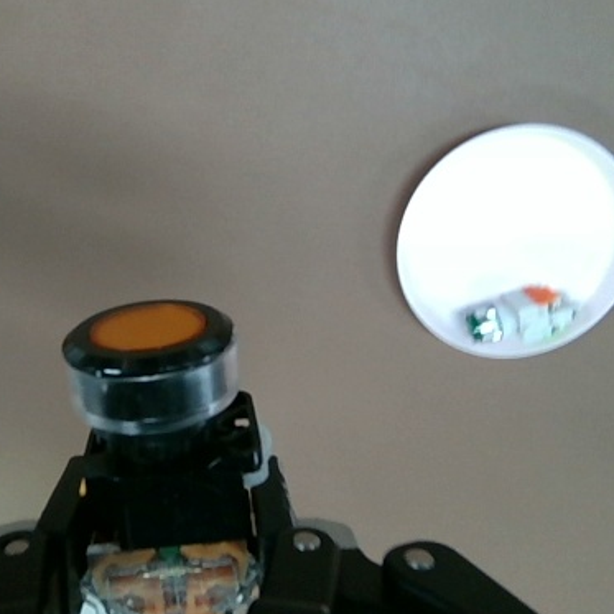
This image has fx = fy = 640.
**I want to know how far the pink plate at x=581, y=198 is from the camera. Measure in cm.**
49.0 centimetres

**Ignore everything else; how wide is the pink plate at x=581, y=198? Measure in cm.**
18.9 centimetres

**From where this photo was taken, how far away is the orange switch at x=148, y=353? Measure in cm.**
12.2 centimetres

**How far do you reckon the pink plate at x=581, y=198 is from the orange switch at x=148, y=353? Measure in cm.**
47.7 centimetres

